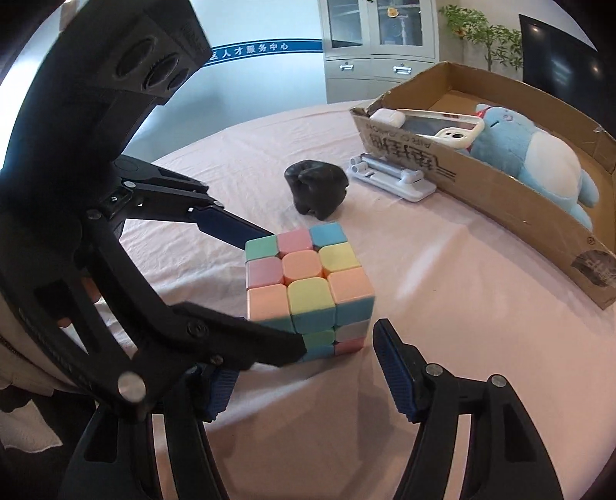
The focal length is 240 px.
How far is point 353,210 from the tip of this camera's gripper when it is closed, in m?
0.123

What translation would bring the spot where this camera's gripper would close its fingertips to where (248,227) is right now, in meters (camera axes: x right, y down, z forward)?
(-0.037, -0.055, 0.011)

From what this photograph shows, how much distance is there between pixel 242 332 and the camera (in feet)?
0.237

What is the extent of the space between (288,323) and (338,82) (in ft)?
5.272

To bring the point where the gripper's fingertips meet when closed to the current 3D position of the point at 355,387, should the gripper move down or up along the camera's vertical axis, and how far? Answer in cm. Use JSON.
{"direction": "down", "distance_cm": 2.8}

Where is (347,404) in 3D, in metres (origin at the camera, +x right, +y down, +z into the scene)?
(0.020, 0.071, 0.099)

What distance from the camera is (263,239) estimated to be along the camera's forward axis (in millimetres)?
118

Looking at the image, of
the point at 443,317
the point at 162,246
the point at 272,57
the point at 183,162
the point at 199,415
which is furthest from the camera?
the point at 272,57

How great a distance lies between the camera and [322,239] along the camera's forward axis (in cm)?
11.5

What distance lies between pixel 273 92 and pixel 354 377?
5.259 ft

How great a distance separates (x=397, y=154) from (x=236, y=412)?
26.9 cm

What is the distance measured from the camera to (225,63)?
94.7cm

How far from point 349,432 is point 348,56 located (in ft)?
5.206

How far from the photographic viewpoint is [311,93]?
4.402ft

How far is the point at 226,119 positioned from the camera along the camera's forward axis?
122.1cm

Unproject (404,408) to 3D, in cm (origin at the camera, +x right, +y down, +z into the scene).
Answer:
(3.4, 5.2, 6.5)

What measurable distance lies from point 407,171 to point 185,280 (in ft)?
0.760

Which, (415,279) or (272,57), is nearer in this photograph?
(415,279)

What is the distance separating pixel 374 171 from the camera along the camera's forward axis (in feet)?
0.804

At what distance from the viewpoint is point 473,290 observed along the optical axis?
0.127 m

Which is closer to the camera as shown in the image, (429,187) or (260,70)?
(429,187)

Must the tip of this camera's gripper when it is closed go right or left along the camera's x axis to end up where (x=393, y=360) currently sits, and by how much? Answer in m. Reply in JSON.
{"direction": "right", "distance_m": 0.033}

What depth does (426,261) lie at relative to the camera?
15.4cm

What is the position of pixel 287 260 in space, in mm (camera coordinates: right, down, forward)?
(-9, 1, 106)

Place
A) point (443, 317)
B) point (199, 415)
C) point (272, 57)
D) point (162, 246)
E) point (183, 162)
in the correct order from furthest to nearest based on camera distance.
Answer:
point (272, 57) > point (183, 162) > point (162, 246) > point (443, 317) > point (199, 415)

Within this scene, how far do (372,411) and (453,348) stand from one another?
0.188ft

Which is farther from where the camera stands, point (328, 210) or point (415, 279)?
point (328, 210)
